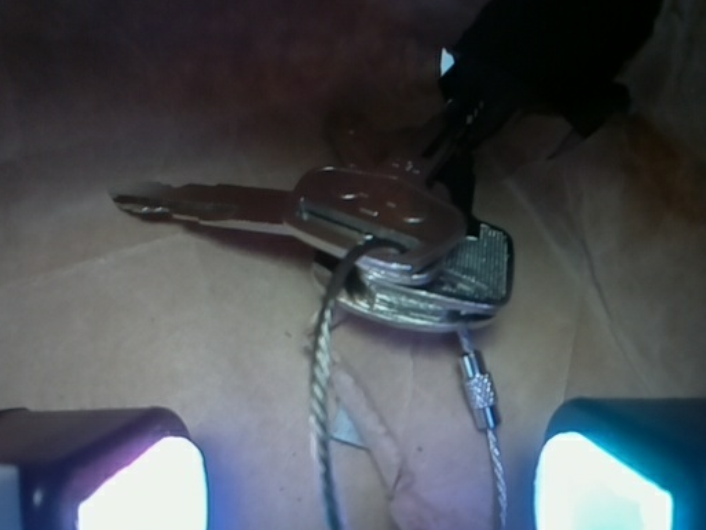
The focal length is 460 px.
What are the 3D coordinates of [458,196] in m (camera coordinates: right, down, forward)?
(0.019, -0.013, 0.083)

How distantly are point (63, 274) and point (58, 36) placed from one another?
0.039 meters

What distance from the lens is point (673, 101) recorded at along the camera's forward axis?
0.069 m

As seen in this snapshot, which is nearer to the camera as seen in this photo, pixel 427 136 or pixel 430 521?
pixel 430 521

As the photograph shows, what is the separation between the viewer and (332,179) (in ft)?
0.258

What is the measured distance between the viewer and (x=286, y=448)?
2.79 inches

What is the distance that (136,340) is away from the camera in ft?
0.245

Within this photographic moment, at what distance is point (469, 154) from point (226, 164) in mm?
49

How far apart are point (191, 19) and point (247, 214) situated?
3.5 cm

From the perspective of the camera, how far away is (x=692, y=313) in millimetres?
82

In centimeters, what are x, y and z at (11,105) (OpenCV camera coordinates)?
(-5.7, -2.7, 7.3)

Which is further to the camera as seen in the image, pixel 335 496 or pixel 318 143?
pixel 318 143

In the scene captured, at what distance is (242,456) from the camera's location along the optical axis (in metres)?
0.069

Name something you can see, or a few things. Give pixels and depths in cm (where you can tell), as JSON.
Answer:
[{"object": "thin wire ring", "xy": [322, 427]}, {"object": "keys", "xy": [401, 237], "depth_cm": 6.9}]

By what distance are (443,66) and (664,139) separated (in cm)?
4.6

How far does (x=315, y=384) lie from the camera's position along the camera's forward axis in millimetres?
74

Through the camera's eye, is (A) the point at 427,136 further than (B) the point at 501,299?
Yes

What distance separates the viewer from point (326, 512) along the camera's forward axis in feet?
0.220
